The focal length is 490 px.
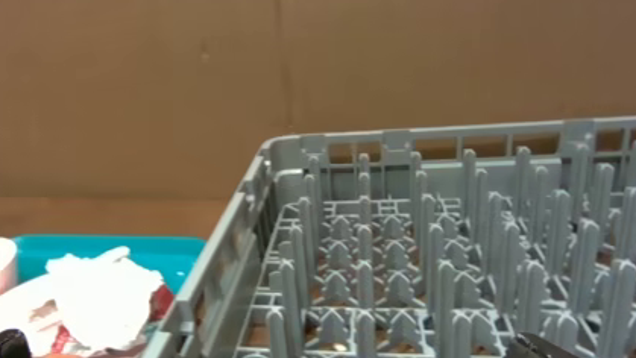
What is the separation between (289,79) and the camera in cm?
59.7

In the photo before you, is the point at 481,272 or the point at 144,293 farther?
the point at 481,272

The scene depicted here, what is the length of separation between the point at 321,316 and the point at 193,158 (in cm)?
34.3

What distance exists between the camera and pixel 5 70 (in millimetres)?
668

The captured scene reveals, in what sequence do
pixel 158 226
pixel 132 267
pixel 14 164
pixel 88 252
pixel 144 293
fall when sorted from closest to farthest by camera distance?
pixel 144 293 → pixel 132 267 → pixel 88 252 → pixel 158 226 → pixel 14 164

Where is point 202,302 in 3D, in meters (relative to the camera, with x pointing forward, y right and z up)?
(0.324, -0.078, -0.083)

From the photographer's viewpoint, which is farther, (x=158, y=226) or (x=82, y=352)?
(x=158, y=226)

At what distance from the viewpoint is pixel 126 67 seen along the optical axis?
62.6 cm

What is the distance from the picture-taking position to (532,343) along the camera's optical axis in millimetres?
91

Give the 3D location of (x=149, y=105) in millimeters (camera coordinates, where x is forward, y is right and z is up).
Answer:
(643, -227, 99)

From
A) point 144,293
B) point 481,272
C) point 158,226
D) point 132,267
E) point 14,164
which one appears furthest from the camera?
point 14,164

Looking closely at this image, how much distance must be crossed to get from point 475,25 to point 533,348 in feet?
1.669

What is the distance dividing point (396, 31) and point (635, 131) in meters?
0.265

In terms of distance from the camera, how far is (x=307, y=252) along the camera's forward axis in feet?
1.477

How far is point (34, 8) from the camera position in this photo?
24.40 inches

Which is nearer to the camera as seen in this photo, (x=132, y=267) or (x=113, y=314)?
(x=113, y=314)

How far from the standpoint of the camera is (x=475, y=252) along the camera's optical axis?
0.478m

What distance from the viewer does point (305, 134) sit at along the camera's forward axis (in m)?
0.575

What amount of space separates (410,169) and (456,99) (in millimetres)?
95

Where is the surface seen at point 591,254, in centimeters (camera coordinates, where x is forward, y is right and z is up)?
(39.5, 20.6, -5.7)

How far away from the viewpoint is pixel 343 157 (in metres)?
0.580

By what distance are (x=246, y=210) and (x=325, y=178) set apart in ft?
0.546

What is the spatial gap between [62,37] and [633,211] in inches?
26.49
